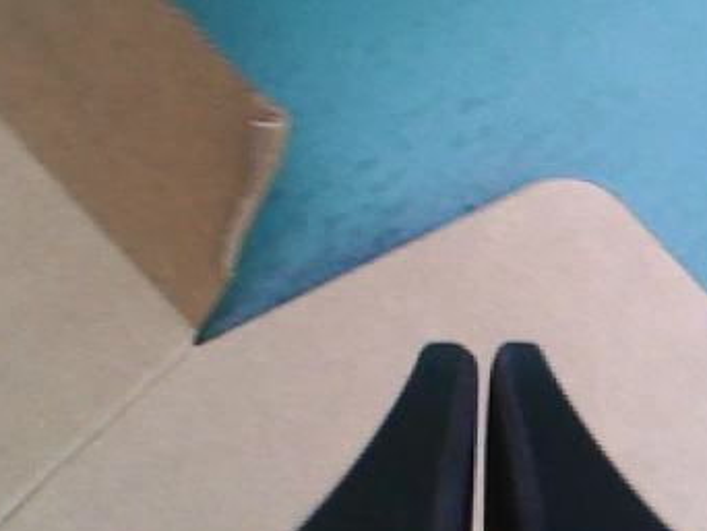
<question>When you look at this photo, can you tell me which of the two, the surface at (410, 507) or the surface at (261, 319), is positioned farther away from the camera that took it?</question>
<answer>the surface at (261, 319)</answer>
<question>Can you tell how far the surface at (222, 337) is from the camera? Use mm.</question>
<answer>263 mm</answer>
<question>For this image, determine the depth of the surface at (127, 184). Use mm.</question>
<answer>245 mm</answer>
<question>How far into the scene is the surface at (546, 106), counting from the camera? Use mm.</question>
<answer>265 mm</answer>
